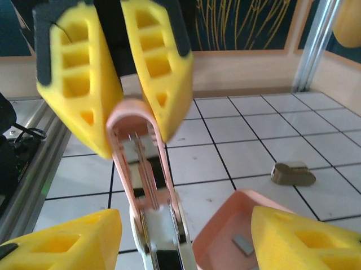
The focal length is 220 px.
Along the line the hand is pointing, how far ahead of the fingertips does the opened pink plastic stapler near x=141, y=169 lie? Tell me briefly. The opened pink plastic stapler near x=141, y=169 is 2.0cm ahead.
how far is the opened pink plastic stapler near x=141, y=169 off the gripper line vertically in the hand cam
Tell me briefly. 1.2cm up relative to the gripper axis.
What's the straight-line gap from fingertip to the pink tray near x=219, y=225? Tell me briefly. The pink tray near x=219, y=225 is 22.0cm away.
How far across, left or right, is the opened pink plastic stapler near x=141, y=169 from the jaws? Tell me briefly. That's 2.1cm to the left.
